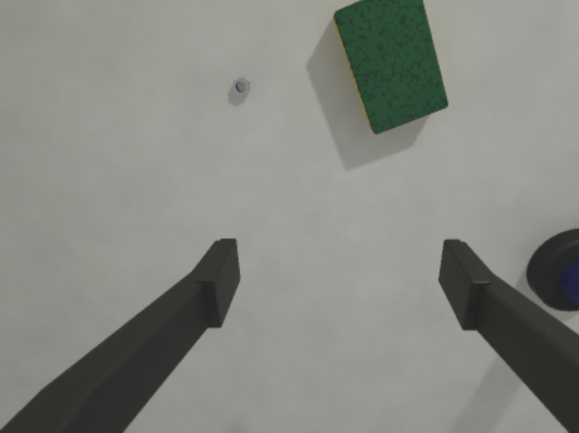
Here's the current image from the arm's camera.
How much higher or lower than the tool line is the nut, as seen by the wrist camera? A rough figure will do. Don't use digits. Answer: Up seven centimetres.
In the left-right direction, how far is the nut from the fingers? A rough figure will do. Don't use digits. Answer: Left eight centimetres.
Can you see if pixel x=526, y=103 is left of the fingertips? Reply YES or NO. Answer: NO.
